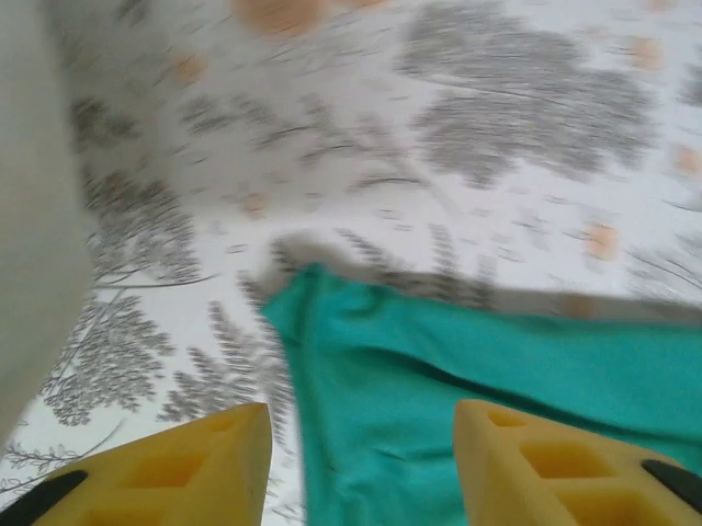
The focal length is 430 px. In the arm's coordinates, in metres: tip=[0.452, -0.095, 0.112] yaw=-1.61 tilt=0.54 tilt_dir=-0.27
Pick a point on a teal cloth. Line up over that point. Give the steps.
Teal cloth: at (384, 361)
Where the gripper would land: (333, 359)
Offset right in the image: about 0.022 m
Offset up in the image: about -0.001 m
Image right, in the arm's axes = (cos(yaw), sin(yaw)) = (cos(-1.61), sin(-1.61)) = (-0.039, -0.999)
Image up, in the arm's axes = (-sin(yaw), cos(yaw)) = (0.999, -0.039)
Move = offset right * image right + offset up * image up = 0.022 * (-0.039, -0.999) + (-0.001) * (0.999, -0.039) = (-0.002, -0.022) m
Goal = tip + move = (0.452, -0.095) + (-0.002, -0.022) = (0.450, -0.117) m
Distance to move = sqrt((-0.002)^2 + (-0.022)^2) = 0.022 m
Lined up before moving (within 0.02 m)? 0.022 >= 0.02, so no
